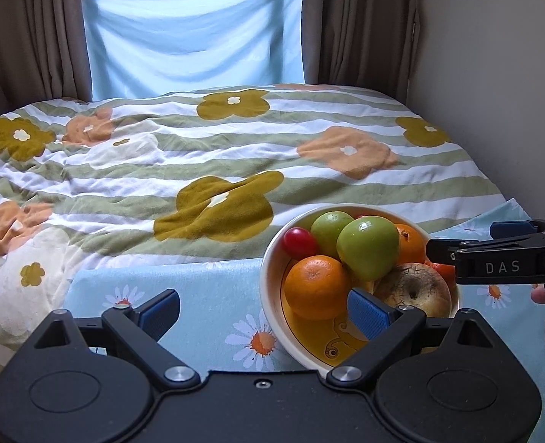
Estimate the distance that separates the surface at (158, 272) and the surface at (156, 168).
534 mm
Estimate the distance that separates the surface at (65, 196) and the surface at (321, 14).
1295 mm
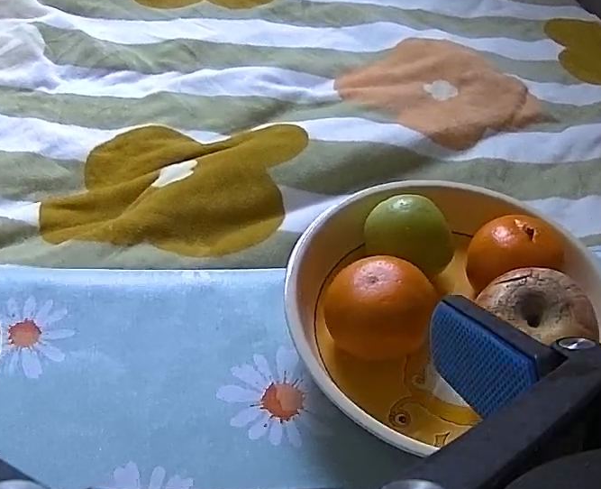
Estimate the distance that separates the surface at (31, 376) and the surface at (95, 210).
380 mm
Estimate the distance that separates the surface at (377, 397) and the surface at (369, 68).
699 mm
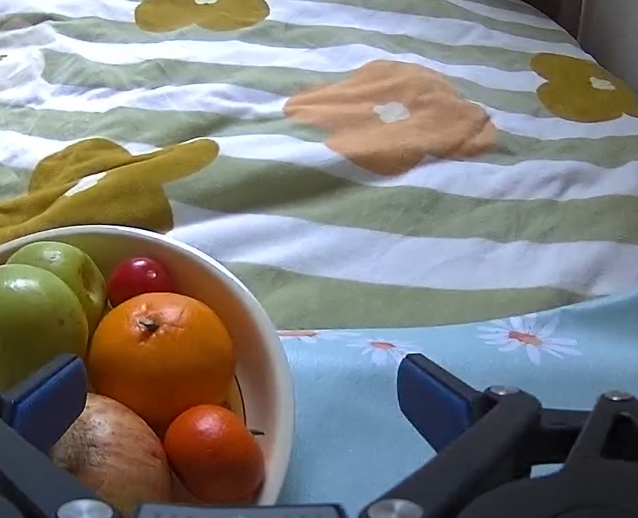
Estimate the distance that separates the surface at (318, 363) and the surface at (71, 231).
143 mm
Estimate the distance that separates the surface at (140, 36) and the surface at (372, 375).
818 mm
